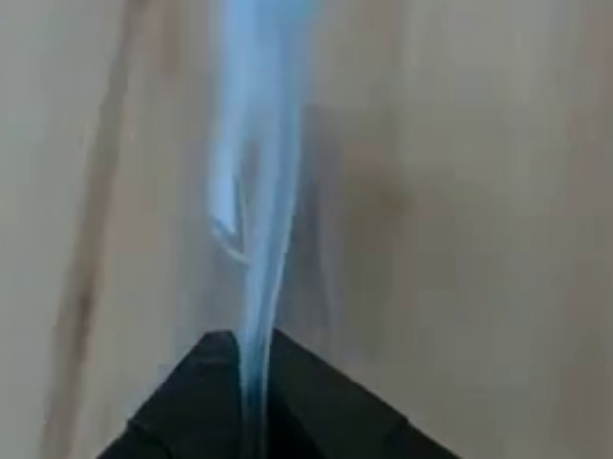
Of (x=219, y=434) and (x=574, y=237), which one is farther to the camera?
(x=574, y=237)

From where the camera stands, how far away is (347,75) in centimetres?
25.6

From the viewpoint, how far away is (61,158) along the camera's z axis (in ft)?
0.789

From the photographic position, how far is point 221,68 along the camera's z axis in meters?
0.252

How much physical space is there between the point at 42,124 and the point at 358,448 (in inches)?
7.98

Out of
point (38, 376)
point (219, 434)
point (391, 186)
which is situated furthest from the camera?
point (391, 186)

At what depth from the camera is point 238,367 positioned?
0.293 ft

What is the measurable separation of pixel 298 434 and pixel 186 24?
204 mm

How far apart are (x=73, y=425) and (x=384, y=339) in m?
0.101

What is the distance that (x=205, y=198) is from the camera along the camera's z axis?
24.4cm

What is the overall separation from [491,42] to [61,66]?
144 millimetres

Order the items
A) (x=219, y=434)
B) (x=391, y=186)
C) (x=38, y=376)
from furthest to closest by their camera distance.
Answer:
(x=391, y=186)
(x=38, y=376)
(x=219, y=434)

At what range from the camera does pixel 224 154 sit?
0.246 m

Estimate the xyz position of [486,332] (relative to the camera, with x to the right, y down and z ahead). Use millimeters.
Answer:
(54, 32, 246)

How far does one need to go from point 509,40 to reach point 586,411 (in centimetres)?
12.0

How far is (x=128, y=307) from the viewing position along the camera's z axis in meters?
0.235

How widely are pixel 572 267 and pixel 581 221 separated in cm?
1.5

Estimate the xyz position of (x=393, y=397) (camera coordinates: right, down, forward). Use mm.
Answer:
(25, 52, 240)

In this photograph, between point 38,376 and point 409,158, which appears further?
point 409,158

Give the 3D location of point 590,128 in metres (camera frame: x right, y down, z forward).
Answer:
(0.089, -0.032, 0.262)

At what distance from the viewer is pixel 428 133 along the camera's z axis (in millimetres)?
256

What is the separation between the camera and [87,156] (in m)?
0.242
